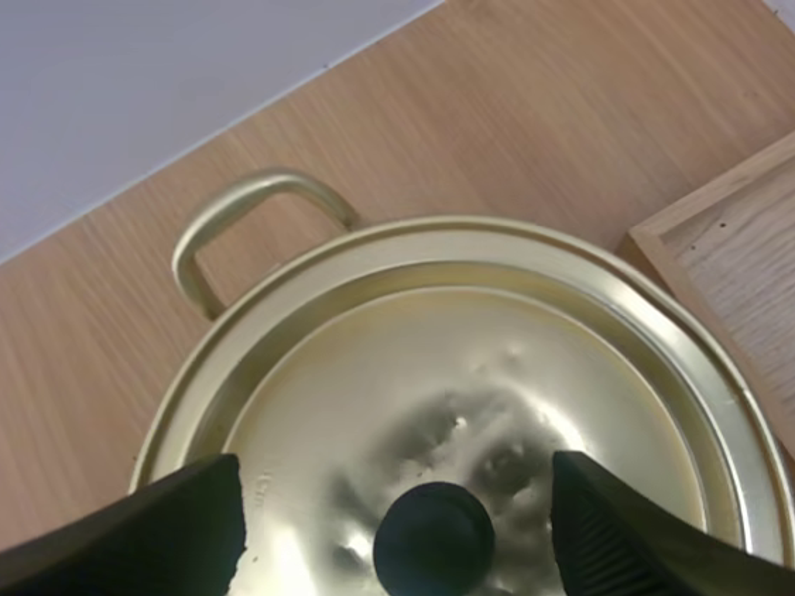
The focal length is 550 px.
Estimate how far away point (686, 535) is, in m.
0.075
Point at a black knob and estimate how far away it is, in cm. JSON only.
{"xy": [432, 545], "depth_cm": 11.6}
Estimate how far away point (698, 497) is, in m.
0.140
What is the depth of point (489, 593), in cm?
13.3
